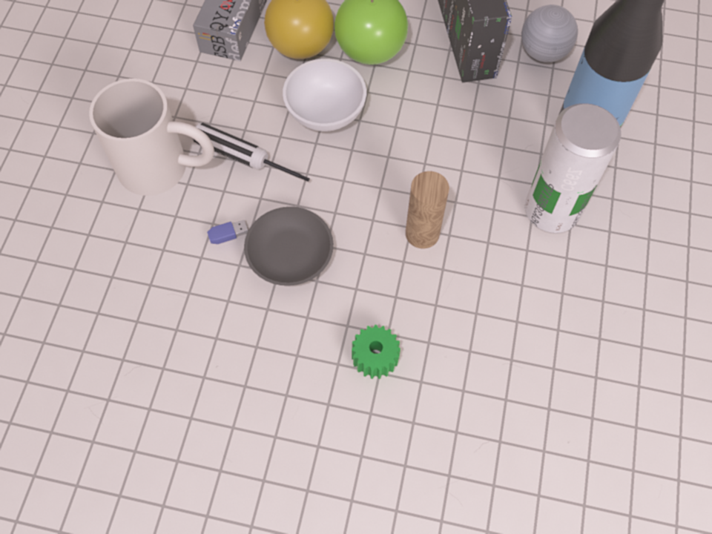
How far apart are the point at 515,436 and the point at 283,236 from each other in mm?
273

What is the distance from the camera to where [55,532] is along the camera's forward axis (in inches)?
24.82

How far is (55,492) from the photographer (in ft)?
2.11

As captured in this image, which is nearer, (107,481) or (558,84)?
(107,481)

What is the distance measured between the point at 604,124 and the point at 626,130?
17.8 cm

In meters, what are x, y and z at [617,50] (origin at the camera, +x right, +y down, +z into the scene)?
(0.216, -0.179, 0.659)

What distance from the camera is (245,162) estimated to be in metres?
0.77

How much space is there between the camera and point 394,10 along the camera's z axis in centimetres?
78.7

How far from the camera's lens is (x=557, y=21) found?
0.79m

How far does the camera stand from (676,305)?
718 mm

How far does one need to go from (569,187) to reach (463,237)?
0.12m

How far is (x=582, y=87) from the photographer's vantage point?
2.346 ft

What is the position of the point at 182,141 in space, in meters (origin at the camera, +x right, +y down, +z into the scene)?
(-0.172, -0.125, 0.794)

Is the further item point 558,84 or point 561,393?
point 558,84

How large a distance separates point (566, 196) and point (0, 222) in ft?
1.71

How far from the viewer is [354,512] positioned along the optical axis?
2.094 feet

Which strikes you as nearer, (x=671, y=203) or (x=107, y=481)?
(x=107, y=481)
